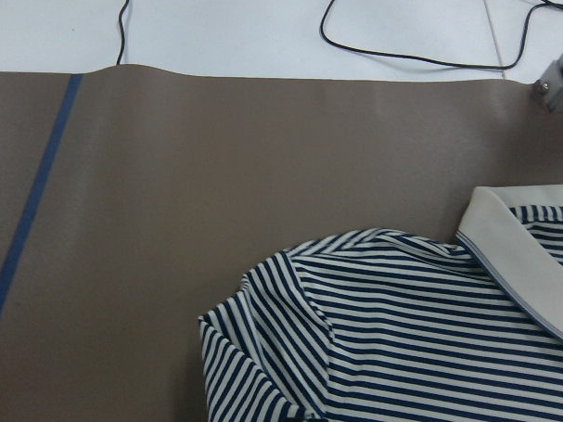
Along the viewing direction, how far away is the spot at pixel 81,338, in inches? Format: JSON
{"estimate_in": 10.1}
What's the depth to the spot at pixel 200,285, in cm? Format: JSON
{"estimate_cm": 27.2}
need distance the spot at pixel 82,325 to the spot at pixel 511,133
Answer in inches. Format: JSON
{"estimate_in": 12.8}
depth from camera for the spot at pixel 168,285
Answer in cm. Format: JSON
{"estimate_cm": 27.2}
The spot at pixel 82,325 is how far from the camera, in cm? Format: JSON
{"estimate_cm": 26.0}
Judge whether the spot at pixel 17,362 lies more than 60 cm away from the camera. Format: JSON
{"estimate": false}
